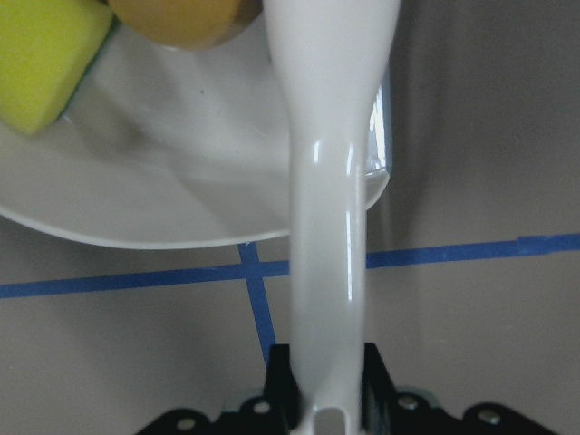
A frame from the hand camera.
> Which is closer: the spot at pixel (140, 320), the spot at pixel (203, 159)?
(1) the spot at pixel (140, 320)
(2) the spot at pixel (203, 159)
(2)
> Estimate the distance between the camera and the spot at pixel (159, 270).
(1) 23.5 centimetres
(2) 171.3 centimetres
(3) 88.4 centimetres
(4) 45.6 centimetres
(1)
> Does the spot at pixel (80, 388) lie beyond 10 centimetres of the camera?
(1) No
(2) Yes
(2)
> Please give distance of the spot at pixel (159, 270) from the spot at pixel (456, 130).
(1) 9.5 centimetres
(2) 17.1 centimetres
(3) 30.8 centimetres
(2)
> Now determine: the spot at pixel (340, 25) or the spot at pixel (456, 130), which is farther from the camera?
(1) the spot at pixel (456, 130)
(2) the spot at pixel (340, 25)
(1)
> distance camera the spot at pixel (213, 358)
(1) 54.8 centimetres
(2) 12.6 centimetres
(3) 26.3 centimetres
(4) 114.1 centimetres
(3)
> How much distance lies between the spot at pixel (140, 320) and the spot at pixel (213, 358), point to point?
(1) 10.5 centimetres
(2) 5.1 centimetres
(2)
